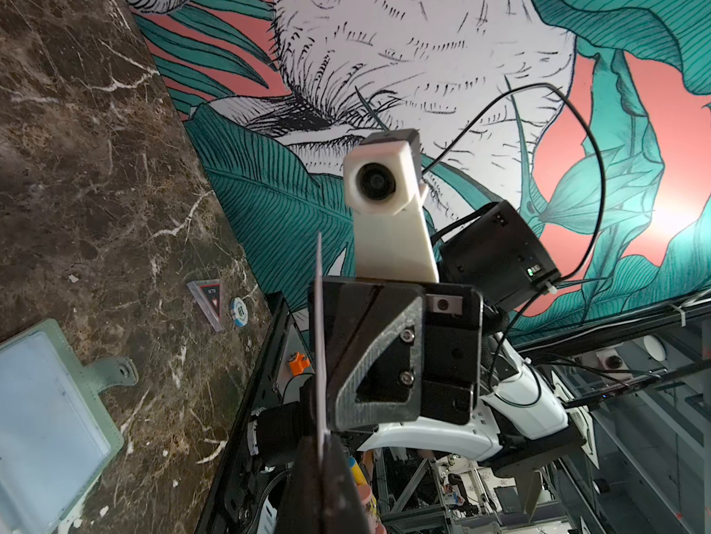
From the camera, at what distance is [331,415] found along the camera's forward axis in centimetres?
13.3

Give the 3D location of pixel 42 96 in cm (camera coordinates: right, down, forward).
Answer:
(-27.1, -13.8, 26.5)

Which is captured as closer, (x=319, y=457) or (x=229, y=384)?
(x=319, y=457)

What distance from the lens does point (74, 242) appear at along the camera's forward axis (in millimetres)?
259

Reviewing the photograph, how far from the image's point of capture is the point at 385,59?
557mm

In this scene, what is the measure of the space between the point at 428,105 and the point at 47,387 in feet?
1.945

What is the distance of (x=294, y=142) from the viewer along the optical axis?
59.7cm

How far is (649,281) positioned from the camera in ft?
2.367

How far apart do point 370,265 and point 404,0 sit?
497 mm

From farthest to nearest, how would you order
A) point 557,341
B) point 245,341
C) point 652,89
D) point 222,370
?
point 557,341 → point 652,89 → point 245,341 → point 222,370

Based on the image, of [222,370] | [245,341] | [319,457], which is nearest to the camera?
[319,457]

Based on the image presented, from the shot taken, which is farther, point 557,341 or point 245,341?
point 557,341

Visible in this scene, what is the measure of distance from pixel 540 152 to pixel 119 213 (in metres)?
0.639

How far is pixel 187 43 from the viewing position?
535 millimetres

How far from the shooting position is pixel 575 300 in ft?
2.411

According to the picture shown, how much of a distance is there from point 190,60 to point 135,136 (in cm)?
24.7

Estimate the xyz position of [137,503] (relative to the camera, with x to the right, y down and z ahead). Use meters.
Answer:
(-0.169, 0.170, 0.253)

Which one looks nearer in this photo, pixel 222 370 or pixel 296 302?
pixel 222 370

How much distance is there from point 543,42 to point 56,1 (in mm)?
647

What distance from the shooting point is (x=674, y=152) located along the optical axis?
0.628 meters

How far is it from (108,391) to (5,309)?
92 millimetres

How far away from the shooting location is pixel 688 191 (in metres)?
0.654

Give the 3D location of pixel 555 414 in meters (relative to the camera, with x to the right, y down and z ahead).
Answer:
(0.226, 0.157, 0.427)
